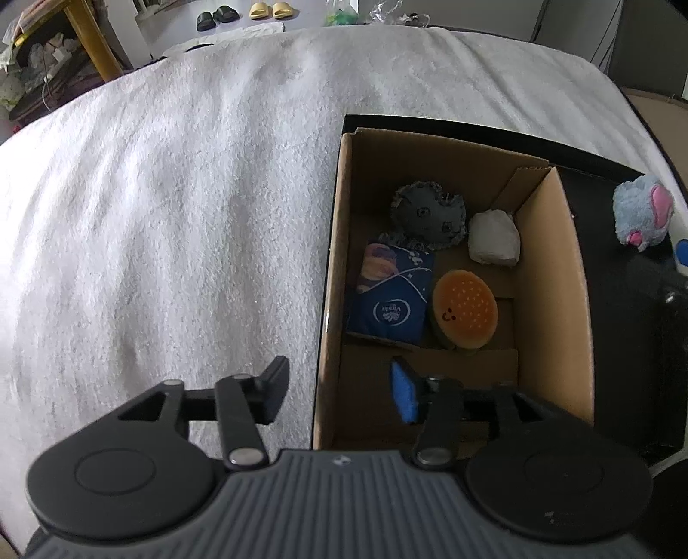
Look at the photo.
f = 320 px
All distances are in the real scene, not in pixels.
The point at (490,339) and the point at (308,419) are 14.6 cm apart.
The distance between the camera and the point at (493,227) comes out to 21.9 cm.
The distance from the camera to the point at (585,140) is 30.5 cm.
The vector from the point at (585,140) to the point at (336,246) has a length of 41.0 cm.
